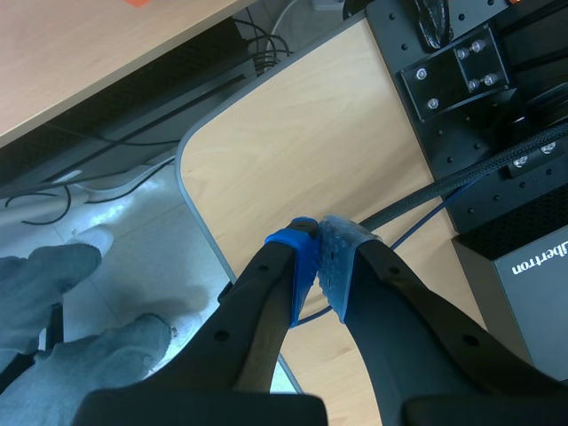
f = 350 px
Q: What distance separates point (x=330, y=185) from the camera? Tell me briefly.
A: About 0.369 metres.
Q: What distance separates point (x=157, y=183) from the camera? Tell me briefly.
A: About 1.093 metres.
Q: What distance separates point (x=98, y=158) from the camera? Tell me briefly.
A: About 0.637 metres.
